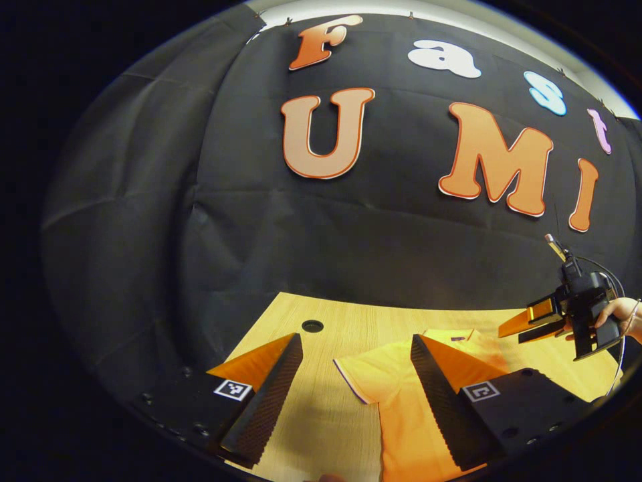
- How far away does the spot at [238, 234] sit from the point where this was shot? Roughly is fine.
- about 63 centimeters
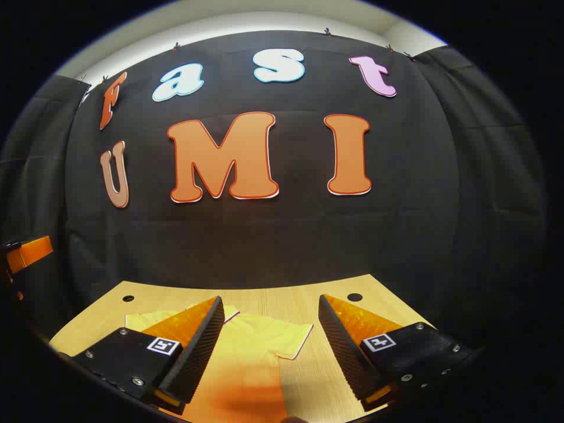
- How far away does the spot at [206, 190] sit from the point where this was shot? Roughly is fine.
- about 54 centimeters
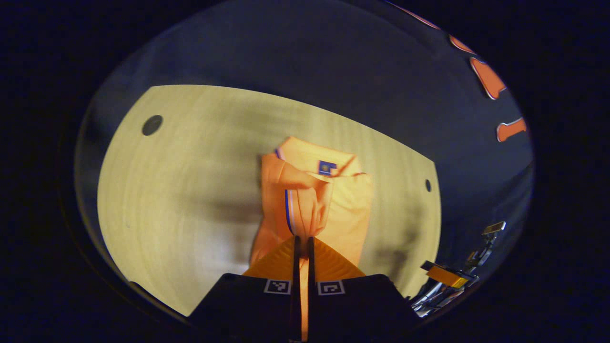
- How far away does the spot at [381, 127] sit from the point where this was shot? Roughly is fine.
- about 35 centimeters
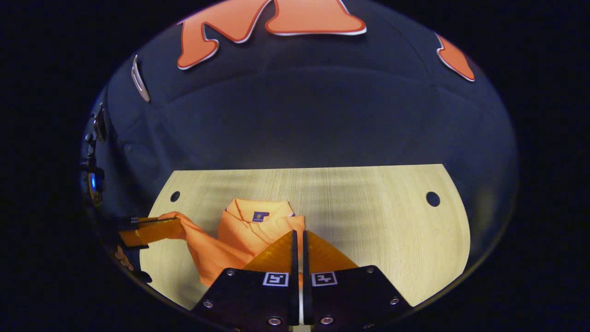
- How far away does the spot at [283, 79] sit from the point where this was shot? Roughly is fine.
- about 21 centimeters
